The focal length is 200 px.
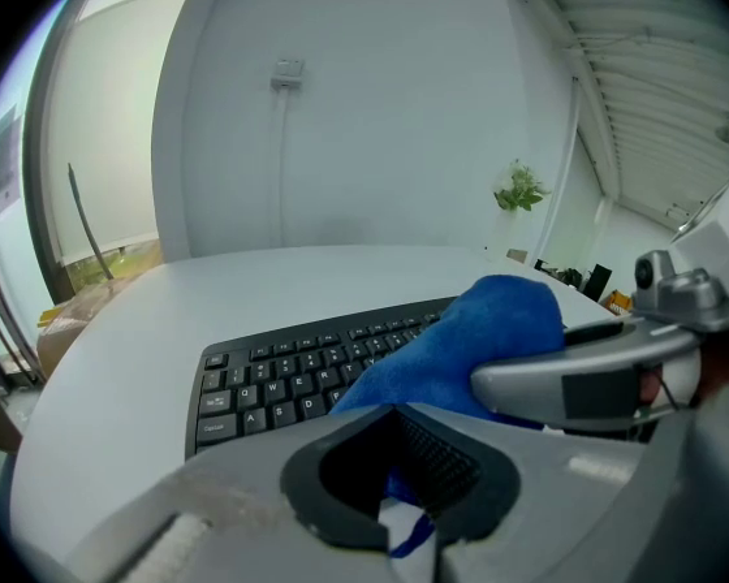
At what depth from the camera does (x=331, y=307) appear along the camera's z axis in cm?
25.4

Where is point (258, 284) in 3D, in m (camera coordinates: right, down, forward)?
(-0.170, -0.013, 0.301)

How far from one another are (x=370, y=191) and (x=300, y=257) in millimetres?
368

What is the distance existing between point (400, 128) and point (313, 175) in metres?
0.34

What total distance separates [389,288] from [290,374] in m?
0.22

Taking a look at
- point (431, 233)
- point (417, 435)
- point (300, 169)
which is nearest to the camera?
point (417, 435)

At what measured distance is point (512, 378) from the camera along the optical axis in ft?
0.21

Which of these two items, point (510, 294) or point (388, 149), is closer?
point (510, 294)

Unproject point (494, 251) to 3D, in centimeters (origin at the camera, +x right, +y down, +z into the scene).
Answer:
(40.5, -13.2, 53.7)

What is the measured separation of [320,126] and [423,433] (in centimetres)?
70.2

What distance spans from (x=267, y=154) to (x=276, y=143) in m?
0.04

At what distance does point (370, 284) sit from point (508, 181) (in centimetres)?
46.6

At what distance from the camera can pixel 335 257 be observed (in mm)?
441

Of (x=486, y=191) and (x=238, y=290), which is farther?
(x=486, y=191)

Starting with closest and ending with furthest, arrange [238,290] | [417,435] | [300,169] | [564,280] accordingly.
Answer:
[417,435]
[238,290]
[300,169]
[564,280]

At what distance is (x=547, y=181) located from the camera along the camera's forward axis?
3.160 ft

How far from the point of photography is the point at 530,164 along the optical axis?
2.740 ft

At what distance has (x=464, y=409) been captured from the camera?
95mm

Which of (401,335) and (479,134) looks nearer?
(401,335)

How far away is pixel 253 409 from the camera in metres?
0.11

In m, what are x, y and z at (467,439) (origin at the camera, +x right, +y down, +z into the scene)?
(0.038, 0.056, 0.056)

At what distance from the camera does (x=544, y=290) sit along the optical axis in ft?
0.28

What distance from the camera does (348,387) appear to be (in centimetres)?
12.7
